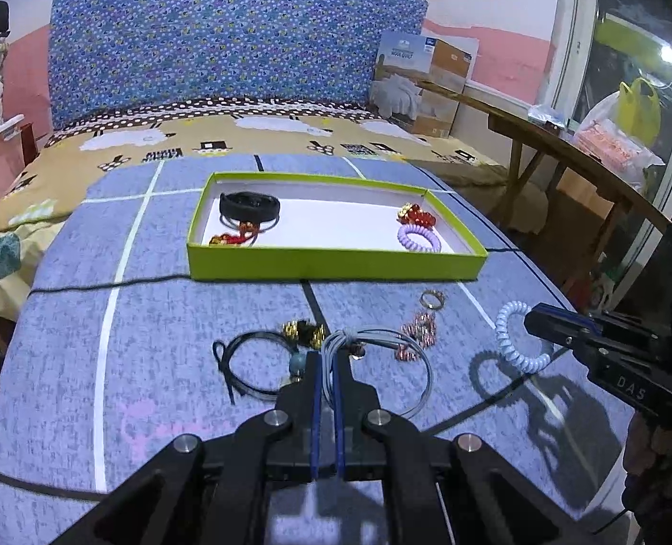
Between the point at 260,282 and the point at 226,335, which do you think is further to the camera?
the point at 260,282

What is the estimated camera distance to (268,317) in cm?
20.1

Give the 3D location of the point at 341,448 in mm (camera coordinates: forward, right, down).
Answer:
(65, 2, 45)

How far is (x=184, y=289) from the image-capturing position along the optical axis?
203 millimetres

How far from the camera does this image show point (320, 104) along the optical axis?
51.56 inches

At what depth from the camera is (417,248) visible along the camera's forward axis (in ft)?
0.968

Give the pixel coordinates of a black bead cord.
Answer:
(254,366)

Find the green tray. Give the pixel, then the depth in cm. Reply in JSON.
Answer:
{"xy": [337, 264], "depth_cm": 23.3}

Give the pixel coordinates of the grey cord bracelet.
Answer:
(392, 344)

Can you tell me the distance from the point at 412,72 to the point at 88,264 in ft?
4.749

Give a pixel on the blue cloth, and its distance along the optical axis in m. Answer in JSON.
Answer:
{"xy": [178, 318], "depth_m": 0.181}

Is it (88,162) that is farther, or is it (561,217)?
(561,217)

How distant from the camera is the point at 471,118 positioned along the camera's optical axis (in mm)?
1267

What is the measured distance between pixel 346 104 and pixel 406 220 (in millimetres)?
1397

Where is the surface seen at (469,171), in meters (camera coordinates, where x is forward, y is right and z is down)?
(0.878, 0.452, -0.345)

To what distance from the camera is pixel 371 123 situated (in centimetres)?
124.9

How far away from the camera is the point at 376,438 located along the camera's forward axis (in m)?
0.068

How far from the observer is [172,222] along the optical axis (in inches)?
10.56

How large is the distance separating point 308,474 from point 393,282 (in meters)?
0.212

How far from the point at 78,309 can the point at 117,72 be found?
135.0cm

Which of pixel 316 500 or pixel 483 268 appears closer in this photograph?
pixel 316 500
